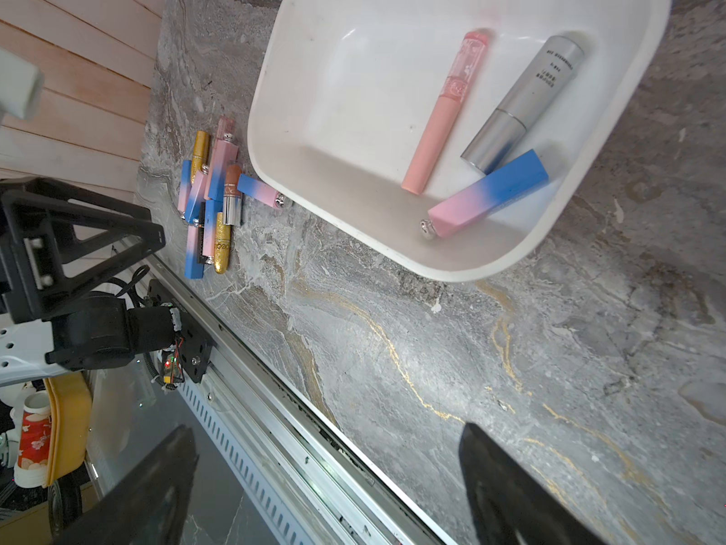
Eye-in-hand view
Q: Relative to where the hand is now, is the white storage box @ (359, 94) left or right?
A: Right, that's it.
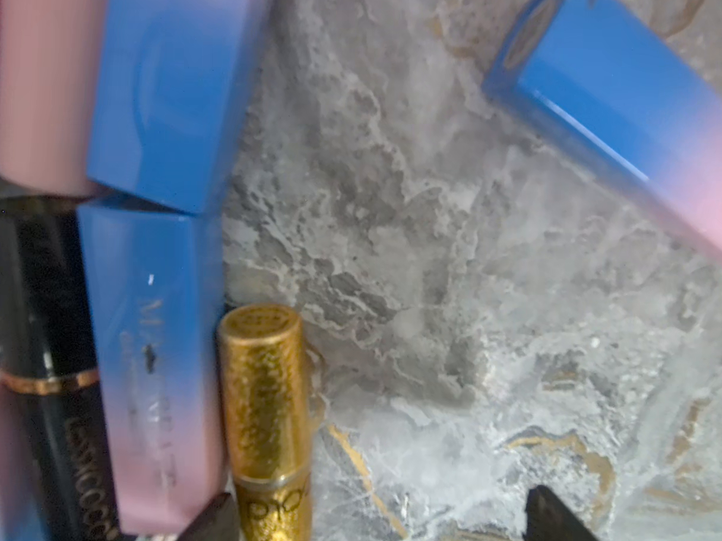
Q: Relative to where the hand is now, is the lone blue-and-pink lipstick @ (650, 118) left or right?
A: Right, that's it.
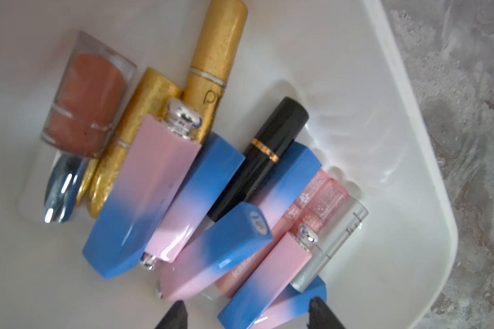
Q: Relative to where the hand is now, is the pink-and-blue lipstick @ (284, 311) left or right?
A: Right, that's it.
